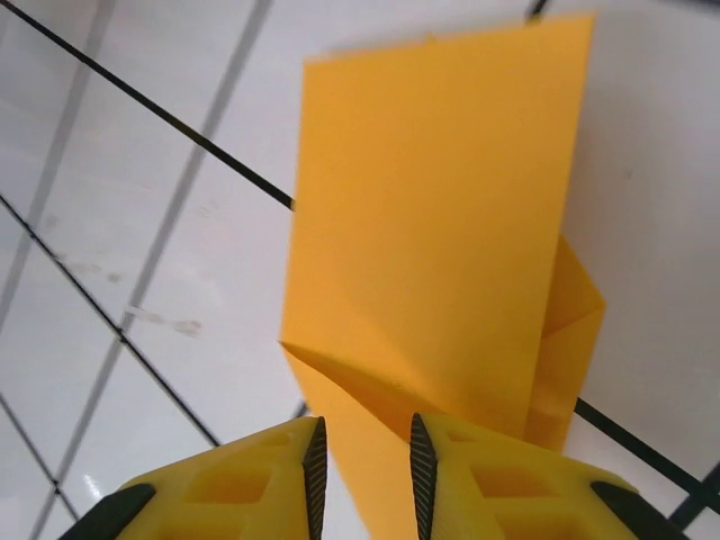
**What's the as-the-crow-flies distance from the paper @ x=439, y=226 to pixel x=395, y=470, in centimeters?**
7.1 cm

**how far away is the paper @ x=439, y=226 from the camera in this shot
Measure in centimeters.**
11.4 cm

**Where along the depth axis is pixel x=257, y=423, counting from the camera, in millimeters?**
171 mm

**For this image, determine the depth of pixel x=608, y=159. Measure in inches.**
4.5 in

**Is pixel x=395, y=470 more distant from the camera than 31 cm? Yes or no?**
No

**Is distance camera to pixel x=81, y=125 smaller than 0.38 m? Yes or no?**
Yes

